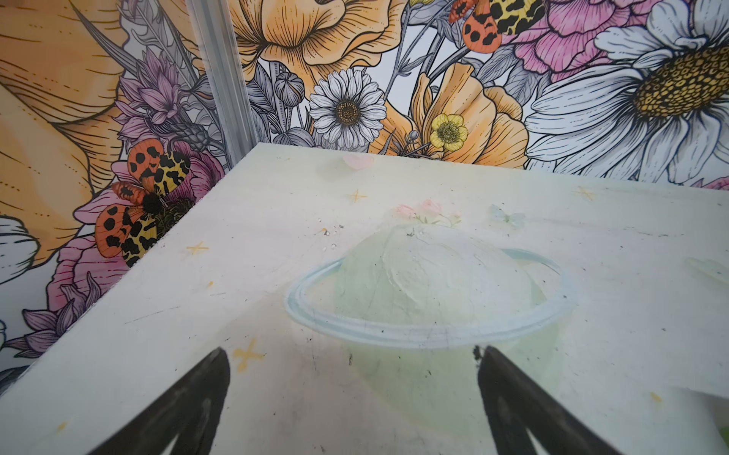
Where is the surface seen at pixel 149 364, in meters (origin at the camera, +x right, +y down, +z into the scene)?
(-0.152, 0.101, 0.189)

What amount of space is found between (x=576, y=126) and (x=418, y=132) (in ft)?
0.748

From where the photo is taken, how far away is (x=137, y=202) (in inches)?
11.85

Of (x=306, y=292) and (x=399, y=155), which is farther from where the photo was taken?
(x=399, y=155)

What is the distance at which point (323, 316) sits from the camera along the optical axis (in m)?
0.220

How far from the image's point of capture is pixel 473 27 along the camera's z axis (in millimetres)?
332

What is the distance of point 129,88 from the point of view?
0.279 m

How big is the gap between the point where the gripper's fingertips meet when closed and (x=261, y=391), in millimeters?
122

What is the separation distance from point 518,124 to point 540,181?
8.8 cm

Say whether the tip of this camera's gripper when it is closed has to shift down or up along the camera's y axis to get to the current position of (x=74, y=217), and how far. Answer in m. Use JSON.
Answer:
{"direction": "up", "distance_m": 0.052}

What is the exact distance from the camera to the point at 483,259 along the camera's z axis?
27.1 cm

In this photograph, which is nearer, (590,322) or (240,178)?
(590,322)

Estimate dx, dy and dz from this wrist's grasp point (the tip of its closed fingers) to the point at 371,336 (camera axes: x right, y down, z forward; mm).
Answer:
(14, 38, 114)

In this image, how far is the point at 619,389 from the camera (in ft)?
0.601

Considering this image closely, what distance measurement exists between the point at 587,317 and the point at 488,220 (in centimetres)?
12.8

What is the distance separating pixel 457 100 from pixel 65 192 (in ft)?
1.542

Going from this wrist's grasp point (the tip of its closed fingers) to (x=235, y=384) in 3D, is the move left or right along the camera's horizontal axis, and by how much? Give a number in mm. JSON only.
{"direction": "left", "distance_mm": 84}

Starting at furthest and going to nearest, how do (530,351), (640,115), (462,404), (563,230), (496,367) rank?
(640,115), (563,230), (530,351), (462,404), (496,367)

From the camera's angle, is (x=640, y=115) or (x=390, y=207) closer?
(x=390, y=207)

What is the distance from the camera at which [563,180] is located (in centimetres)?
39.1

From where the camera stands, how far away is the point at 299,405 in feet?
0.566

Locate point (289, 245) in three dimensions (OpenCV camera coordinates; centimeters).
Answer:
(-7.3, 2.7, 28.1)

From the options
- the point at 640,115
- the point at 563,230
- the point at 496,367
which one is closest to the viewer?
the point at 496,367

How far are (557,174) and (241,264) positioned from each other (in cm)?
47.2

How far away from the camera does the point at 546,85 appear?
1.164 feet

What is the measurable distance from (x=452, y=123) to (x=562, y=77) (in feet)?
0.476

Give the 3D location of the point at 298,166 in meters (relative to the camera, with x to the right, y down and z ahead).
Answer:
(-0.091, -0.078, 0.407)
